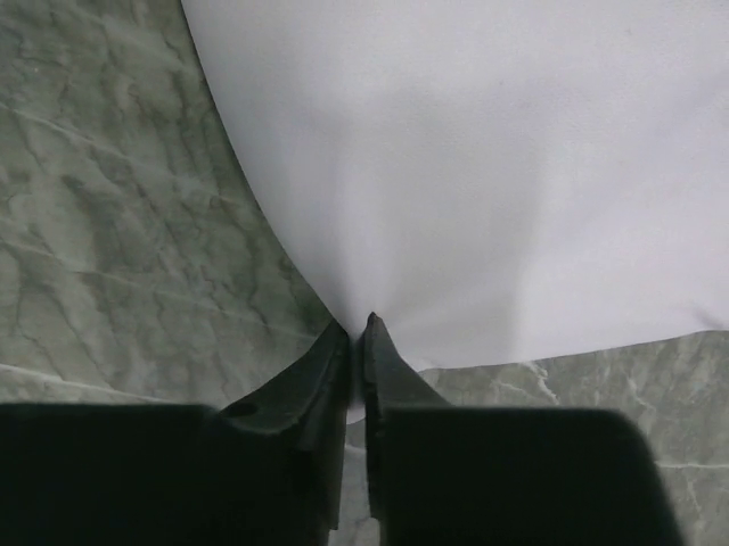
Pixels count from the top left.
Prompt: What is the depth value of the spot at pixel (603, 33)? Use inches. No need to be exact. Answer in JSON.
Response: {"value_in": 5}

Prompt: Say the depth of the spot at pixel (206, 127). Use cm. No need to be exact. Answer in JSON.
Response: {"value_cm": 12}

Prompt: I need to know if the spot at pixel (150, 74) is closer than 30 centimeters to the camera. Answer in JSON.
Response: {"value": true}

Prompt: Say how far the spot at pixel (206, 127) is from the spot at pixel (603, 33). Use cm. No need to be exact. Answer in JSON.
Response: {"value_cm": 12}

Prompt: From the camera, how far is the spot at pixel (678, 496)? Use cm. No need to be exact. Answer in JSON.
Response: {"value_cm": 23}

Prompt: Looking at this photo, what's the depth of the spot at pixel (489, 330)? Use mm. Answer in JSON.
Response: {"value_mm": 163}

